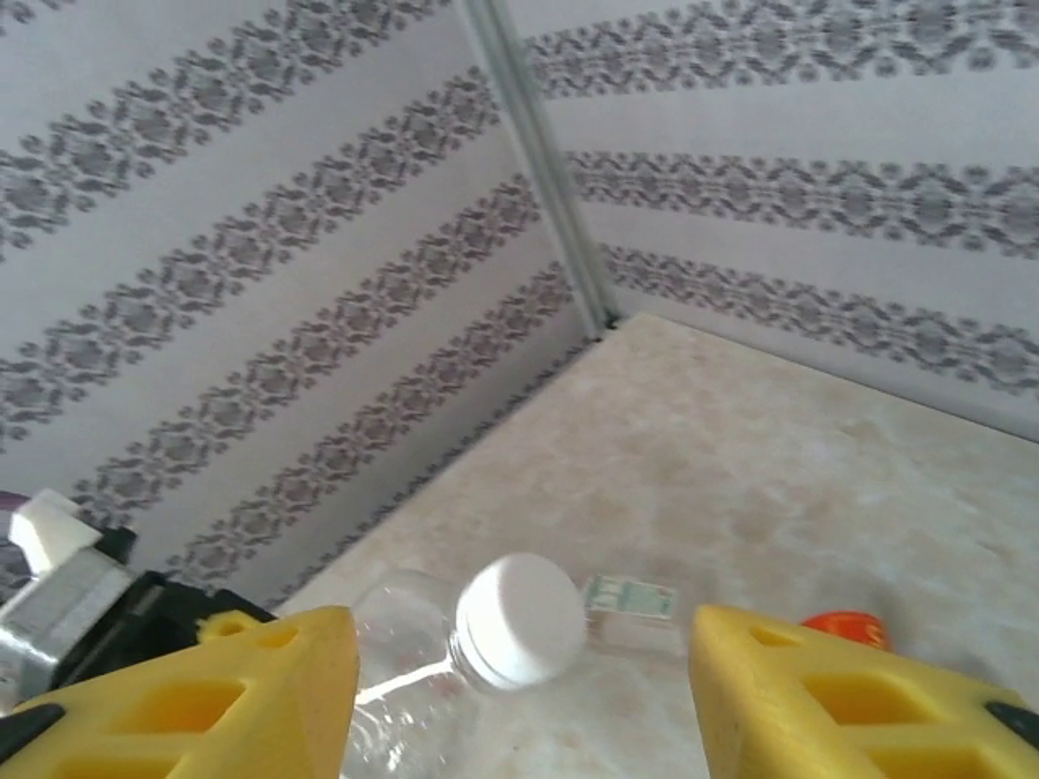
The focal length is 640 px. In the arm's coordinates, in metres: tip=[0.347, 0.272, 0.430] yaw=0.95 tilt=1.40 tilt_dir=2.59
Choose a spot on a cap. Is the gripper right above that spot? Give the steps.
Cap: pixel (520, 620)
Spot straight below the gripper: below the image
Error right in the image: about -0.022 m
Error up in the image: about 0.041 m
Image right, in the arm's axes = (cos(yaw), sin(yaw)) = (cos(0.95), sin(0.95)) = (0.582, 0.813)
Image up, in the arm's axes = (-sin(yaw), cos(yaw)) = (-0.813, 0.582)
Move = error right * image right + error up * image up = -0.022 * (0.582, 0.813) + 0.041 * (-0.813, 0.582) = (-0.046, 0.006) m
Goal = tip + move = (0.347, 0.272) + (-0.046, 0.006) = (0.301, 0.278) m
Distance to move = sqrt((-0.046)^2 + 0.006^2) = 0.046 m
Lined up (within 0.02 m)? 0.046 >= 0.02, so no
